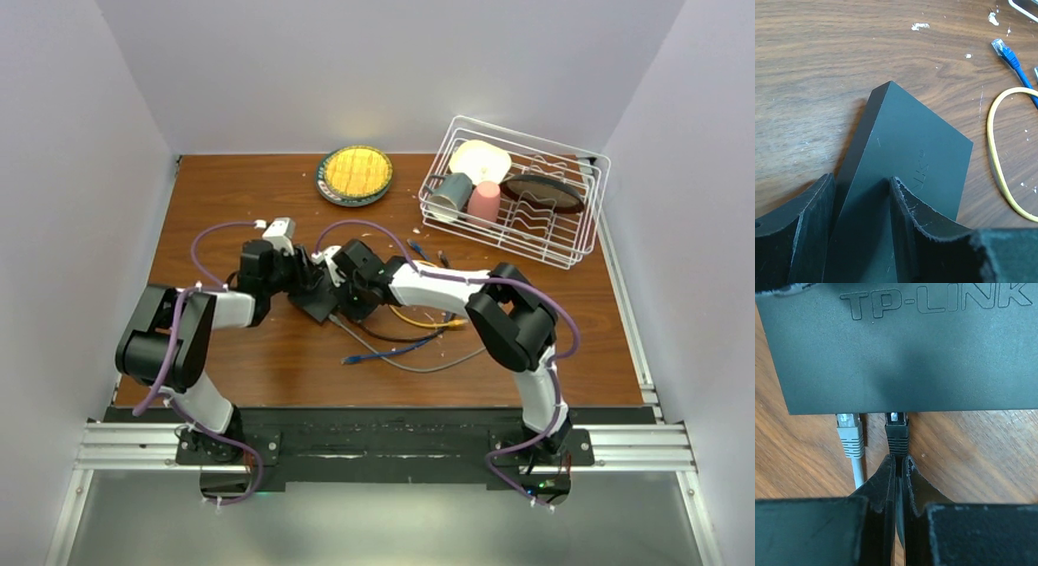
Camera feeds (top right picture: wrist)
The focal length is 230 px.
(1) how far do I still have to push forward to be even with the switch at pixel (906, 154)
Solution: About 2.1 centimeters along the axis.
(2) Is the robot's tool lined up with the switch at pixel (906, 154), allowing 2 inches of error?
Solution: Yes.
